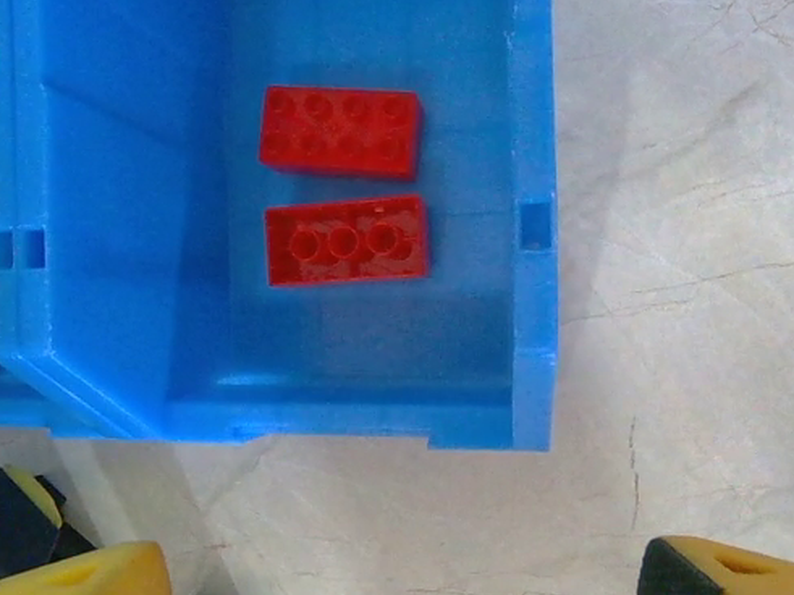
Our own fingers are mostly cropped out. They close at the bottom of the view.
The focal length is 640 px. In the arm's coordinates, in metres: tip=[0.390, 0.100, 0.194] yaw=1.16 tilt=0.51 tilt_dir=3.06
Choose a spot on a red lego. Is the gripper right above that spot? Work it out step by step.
Red lego: at (335, 131)
Going straight down, the gripper lands at: (470, 446)
Offset right in the picture ≈ -0.054 m
Offset up in the picture ≈ 0.122 m
Picture right, in the arm's axes = (cos(yaw), sin(yaw)) = (cos(1.16), sin(1.16)) = (0.399, 0.917)
Picture up, in the arm's axes = (-sin(yaw), cos(yaw)) = (-0.917, 0.399)
Move = offset right × picture right + offset up × picture up = -0.054 × (0.399, 0.917) + 0.122 × (-0.917, 0.399) = (-0.133, -0.001) m
Goal = tip + move = (0.390, 0.100) + (-0.133, -0.001) = (0.257, 0.099) m
Distance to move = √((-0.133)² + (-0.001)²) = 0.133 m
Lined up (within 0.02 m)? 0.133 ≥ 0.02, so no
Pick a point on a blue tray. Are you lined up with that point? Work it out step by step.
Blue tray: at (128, 65)
Going straight down, the gripper lands at: (470, 446)
Offset right in the picture ≈ -0.113 m
Offset up in the picture ≈ 0.132 m
Picture right, in the arm's axes = (cos(yaw), sin(yaw)) = (cos(1.16), sin(1.16)) = (0.399, 0.917)
Picture up, in the arm's axes = (-sin(yaw), cos(yaw)) = (-0.917, 0.399)
Move = offset right × picture right + offset up × picture up = -0.113 × (0.399, 0.917) + 0.132 × (-0.917, 0.399) = (-0.166, -0.051) m
Goal = tip + move = (0.390, 0.100) + (-0.166, -0.051) = (0.224, 0.049) m
Distance to move = √((-0.166)² + (-0.051)²) = 0.174 m
Lined up (within 0.02 m)? 0.174 ≥ 0.02, so no
